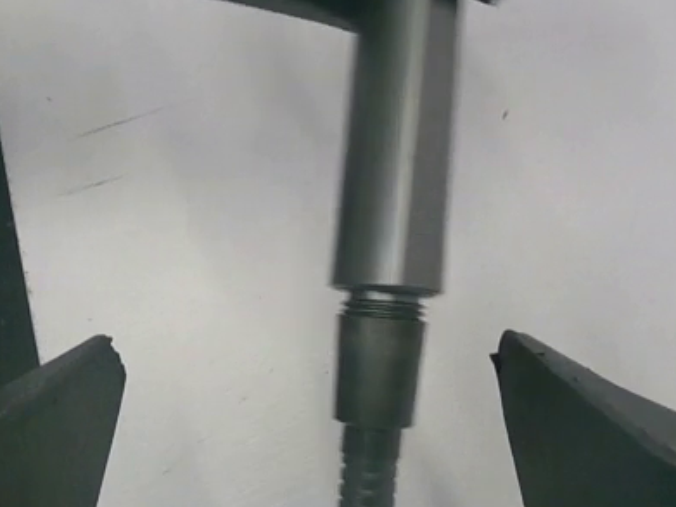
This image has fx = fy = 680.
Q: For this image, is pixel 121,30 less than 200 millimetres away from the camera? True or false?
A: False.
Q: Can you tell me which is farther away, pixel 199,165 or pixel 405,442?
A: Pixel 199,165.
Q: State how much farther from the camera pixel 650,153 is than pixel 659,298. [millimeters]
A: 49 millimetres.
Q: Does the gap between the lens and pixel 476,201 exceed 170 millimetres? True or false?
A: True.
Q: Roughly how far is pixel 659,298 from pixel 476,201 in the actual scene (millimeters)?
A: 98 millimetres.
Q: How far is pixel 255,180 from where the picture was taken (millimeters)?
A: 357 millimetres.
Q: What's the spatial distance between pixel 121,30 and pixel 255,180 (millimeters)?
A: 154 millimetres.
